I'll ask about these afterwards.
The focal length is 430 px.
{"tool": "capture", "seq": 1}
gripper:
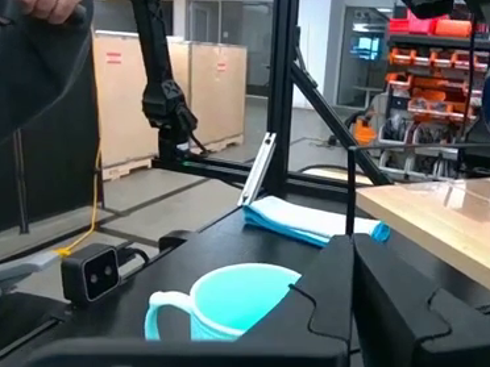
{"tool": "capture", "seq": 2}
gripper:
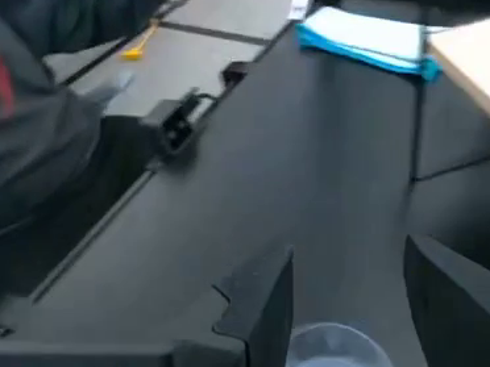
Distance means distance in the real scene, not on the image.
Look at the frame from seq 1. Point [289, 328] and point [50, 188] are 9ft apart.
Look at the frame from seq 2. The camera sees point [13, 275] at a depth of 2ft.
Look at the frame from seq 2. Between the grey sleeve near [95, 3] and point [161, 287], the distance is 2ft.
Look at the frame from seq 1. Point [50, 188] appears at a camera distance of 9ft.
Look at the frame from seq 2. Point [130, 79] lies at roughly 3ft from the camera.
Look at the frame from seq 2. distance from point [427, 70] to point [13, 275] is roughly 2ft
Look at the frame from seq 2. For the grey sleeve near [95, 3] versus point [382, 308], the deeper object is the grey sleeve near [95, 3].
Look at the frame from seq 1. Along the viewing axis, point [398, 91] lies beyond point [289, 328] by 7ft.
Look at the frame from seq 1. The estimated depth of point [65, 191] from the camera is 9ft.
